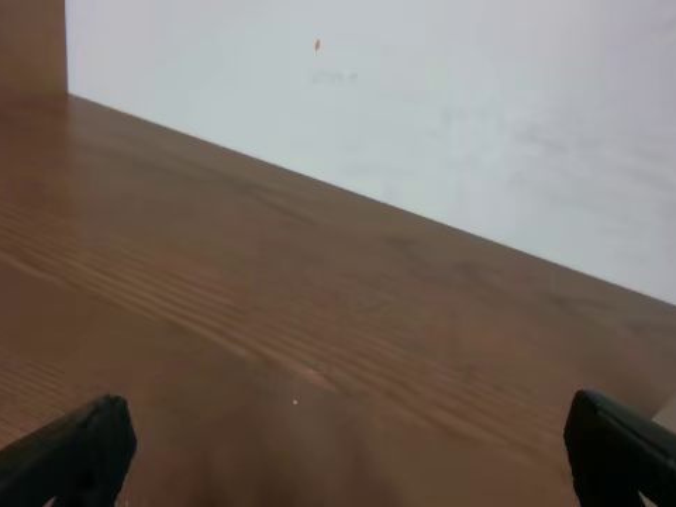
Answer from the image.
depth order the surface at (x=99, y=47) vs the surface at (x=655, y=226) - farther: the surface at (x=99, y=47)
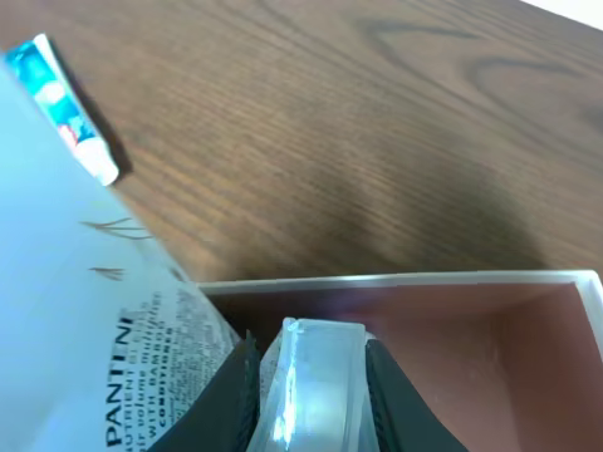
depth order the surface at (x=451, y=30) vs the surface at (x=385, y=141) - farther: the surface at (x=451, y=30)
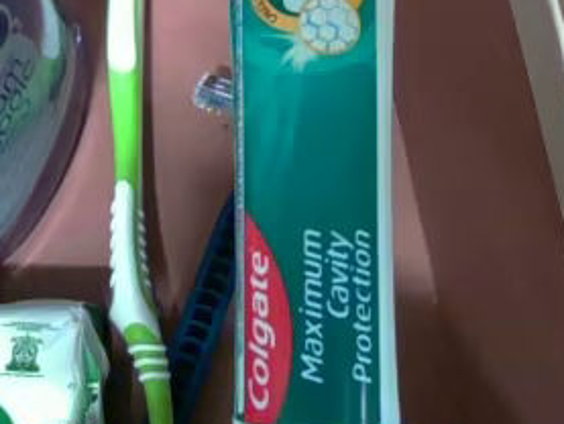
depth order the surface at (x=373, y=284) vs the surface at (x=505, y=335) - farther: the surface at (x=505, y=335)
